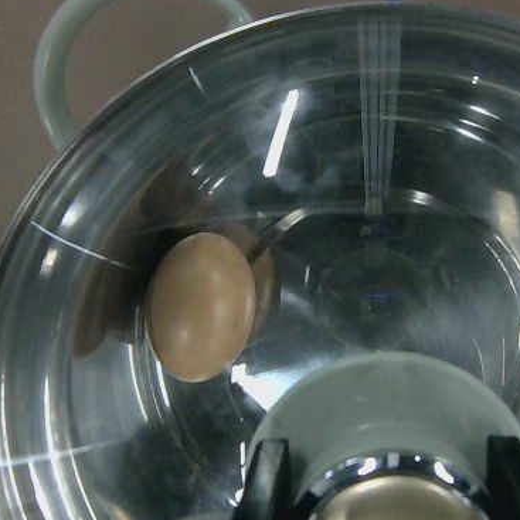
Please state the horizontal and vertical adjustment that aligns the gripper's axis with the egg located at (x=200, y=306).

6.3 cm to the left / 2.5 cm up

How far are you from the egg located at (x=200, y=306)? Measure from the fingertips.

11.0 cm

